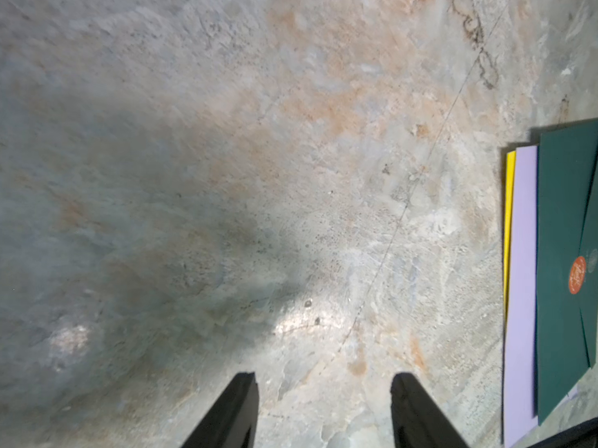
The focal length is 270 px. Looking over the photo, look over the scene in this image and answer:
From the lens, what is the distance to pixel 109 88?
0.319 ft

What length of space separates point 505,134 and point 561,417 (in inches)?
10.54

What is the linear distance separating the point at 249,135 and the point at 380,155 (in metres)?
0.065

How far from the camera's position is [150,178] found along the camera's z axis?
10.4cm

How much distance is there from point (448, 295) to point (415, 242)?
45 mm

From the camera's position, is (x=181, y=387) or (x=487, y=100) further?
(x=487, y=100)

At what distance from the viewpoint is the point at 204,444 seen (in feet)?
0.215

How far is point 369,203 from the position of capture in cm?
13.7

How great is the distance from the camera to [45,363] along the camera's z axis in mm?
100

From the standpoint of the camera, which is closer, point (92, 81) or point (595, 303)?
point (92, 81)

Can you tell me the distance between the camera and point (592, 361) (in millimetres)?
241

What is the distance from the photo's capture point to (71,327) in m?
0.102

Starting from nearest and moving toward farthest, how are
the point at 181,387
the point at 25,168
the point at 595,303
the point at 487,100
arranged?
1. the point at 25,168
2. the point at 181,387
3. the point at 487,100
4. the point at 595,303

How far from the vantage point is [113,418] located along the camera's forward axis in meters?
0.109

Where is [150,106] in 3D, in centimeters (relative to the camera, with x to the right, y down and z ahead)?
(-5.1, -3.8, 10.2)

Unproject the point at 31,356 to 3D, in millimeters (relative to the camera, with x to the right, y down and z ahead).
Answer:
(-88, 41, 99)

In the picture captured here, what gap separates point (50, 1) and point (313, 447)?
0.198 metres

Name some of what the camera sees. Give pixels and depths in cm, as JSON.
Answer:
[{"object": "mottled table", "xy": [190, 149], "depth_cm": 10.7}, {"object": "green envelope", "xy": [564, 233], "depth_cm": 19.9}]
